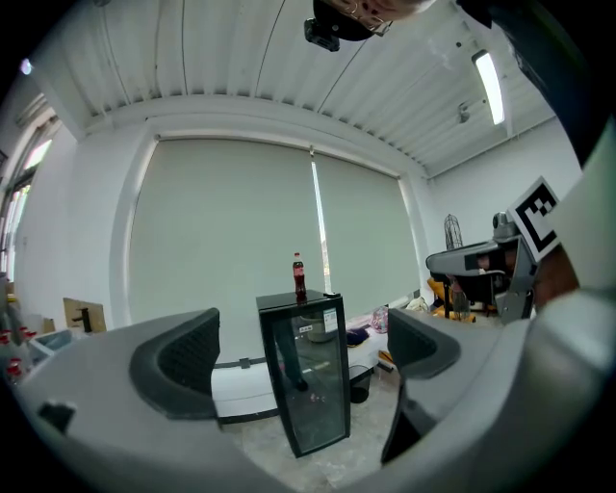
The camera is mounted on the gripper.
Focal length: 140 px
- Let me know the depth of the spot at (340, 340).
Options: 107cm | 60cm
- 60cm
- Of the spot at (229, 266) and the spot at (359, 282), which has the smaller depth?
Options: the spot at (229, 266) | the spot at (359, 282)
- the spot at (229, 266)
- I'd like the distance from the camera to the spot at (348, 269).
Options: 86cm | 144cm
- 144cm
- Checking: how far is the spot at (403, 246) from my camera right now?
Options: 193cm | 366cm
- 193cm
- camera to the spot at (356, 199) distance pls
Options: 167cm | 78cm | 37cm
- 167cm
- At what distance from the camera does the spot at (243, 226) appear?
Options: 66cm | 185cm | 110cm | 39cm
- 110cm
